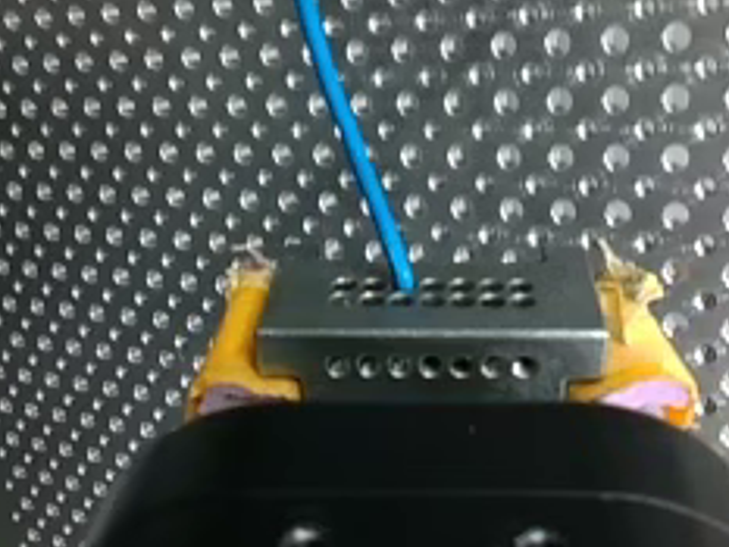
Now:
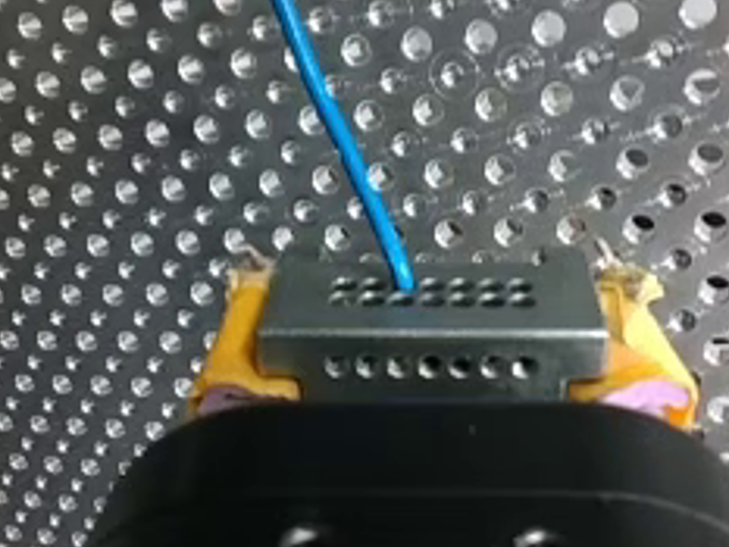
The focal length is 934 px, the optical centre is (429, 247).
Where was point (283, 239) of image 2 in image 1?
hidden
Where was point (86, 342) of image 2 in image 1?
hidden
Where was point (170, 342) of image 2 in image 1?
hidden
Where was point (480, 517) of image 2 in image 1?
on the gripper
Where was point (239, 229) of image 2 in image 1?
hidden
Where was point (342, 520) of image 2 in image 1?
on the gripper
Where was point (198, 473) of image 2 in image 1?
on the gripper
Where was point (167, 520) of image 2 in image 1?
on the gripper
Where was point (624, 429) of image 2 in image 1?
on the gripper
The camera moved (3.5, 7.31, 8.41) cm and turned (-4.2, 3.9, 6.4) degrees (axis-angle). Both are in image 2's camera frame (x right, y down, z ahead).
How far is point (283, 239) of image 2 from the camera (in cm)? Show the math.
Match in image 1: hidden, so can't triangulate
Depth by eye ≈ 32.3 cm
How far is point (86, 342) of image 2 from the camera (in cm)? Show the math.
Match in image 1: hidden, so can't triangulate
Depth by eye ≈ 37.7 cm
